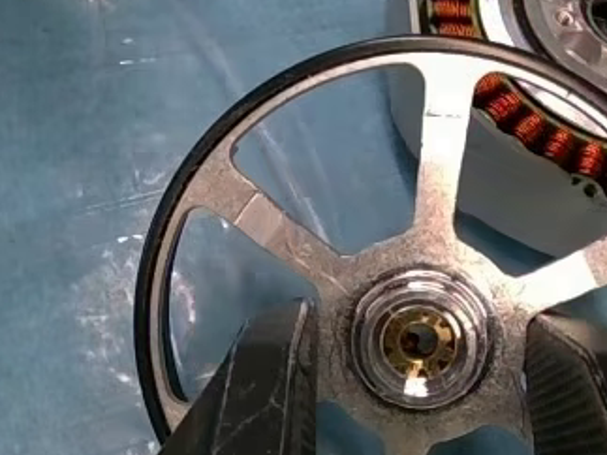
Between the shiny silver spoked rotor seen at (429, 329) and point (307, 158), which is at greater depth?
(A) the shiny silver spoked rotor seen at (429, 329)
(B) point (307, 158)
B
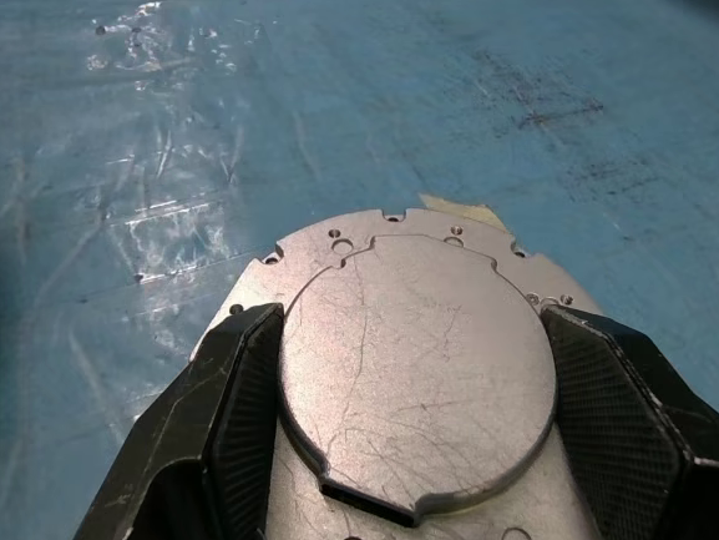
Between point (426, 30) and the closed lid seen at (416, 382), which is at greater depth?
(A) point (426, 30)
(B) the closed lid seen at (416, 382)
A
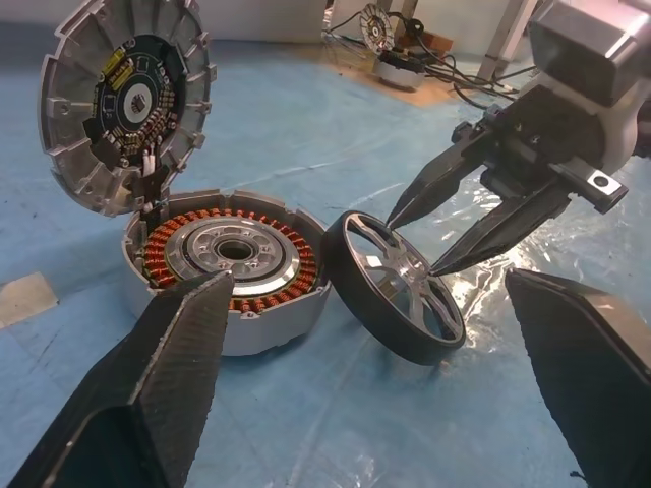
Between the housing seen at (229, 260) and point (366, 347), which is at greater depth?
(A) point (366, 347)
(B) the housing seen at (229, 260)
A
